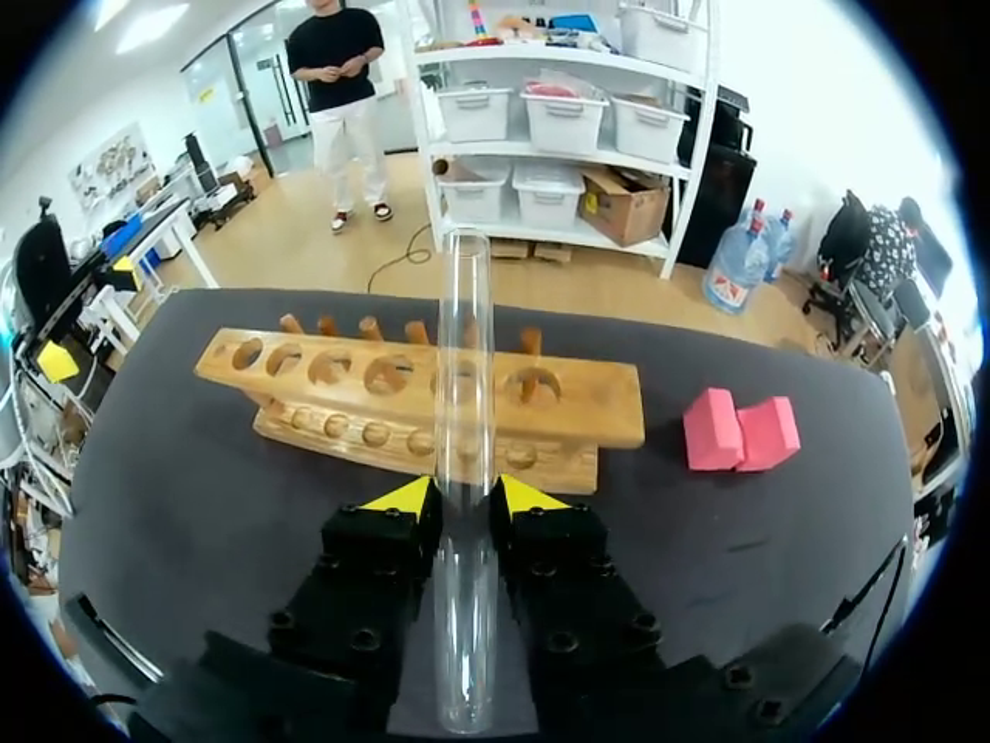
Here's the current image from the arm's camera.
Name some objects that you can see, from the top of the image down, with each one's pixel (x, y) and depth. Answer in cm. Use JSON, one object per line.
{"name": "white plastic storage bin", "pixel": [471, 113], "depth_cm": 97.9}
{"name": "white plastic storage bin", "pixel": [557, 124], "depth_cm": 89.1}
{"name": "white plastic storage bin", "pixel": [652, 132], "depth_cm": 85.3}
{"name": "white metal shelf", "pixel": [518, 144], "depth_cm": 105.1}
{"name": "white plastic storage bin", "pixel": [549, 194], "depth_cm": 121.5}
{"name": "white plastic storage bin", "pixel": [480, 198], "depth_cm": 132.9}
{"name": "brown cardboard box", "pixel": [628, 208], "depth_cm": 112.1}
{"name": "white metal shelf", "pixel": [511, 225], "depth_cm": 139.8}
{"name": "large plastic water bottle", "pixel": [740, 263], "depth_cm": 103.5}
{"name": "wooden test tube rack", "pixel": [365, 401], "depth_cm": 12.7}
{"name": "pink block", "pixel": [713, 435], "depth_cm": 15.5}

